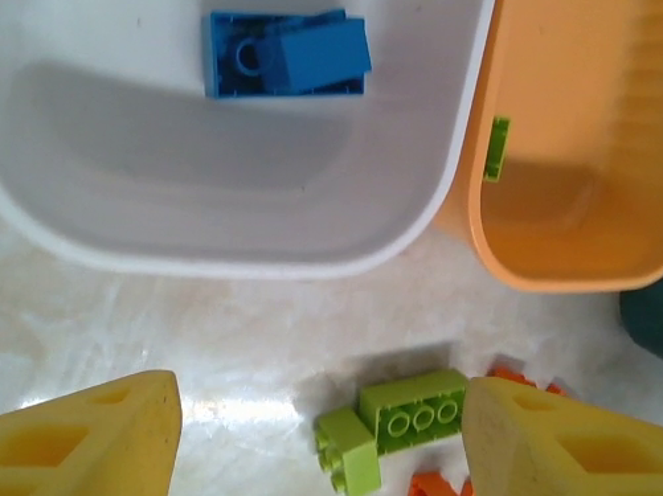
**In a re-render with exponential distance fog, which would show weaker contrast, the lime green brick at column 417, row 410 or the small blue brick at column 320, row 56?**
The lime green brick.

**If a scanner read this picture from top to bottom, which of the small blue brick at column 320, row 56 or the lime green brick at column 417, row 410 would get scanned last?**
The lime green brick.

